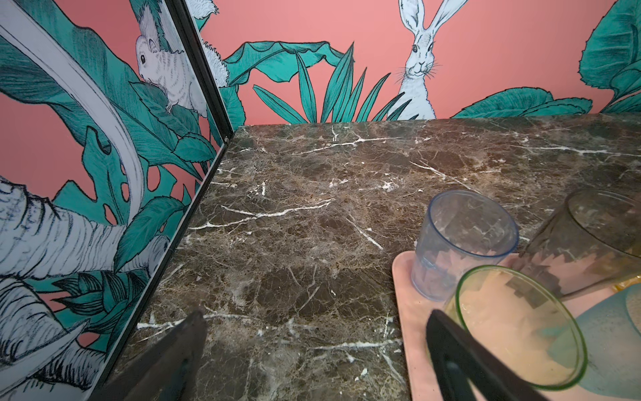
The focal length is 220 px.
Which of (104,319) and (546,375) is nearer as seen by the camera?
(546,375)

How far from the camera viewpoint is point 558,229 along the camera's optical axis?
24.5 centimetres

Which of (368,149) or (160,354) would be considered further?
(368,149)

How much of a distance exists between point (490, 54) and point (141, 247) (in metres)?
0.83

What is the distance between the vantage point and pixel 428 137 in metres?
0.57

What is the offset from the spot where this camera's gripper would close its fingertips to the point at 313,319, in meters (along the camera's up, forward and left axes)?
(-0.115, 0.224, -0.001)

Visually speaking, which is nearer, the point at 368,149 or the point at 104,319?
the point at 104,319

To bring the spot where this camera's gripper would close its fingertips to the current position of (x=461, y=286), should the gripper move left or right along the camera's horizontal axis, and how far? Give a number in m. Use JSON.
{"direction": "right", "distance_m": 0.130}

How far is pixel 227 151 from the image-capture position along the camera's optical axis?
599mm

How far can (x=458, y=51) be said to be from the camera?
0.53m

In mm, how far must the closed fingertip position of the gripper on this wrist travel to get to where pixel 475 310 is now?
239

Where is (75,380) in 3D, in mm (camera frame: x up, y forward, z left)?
(-238, 308, 324)

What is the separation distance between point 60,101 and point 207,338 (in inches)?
13.63

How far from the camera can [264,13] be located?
50.0cm

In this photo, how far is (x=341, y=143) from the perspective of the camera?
0.58 meters

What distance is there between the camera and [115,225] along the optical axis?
36.1 centimetres

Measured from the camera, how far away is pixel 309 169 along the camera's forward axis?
52.6 centimetres

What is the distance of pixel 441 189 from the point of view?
45.4 cm

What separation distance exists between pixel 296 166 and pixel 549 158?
1.811 feet

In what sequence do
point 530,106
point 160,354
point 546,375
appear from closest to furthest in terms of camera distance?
point 160,354 → point 546,375 → point 530,106

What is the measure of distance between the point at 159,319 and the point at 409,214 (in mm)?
440

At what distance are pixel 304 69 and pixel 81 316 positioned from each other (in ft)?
1.97

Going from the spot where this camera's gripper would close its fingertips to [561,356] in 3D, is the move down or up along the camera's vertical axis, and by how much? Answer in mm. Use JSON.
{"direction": "down", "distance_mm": 64}

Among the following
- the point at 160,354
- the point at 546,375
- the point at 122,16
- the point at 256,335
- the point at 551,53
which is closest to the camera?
the point at 160,354

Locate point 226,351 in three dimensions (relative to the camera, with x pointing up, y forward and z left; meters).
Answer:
(-0.197, 0.302, 0.116)

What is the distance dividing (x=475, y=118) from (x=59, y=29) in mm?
820

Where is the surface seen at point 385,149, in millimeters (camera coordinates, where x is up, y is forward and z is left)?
(102, 552, -174)
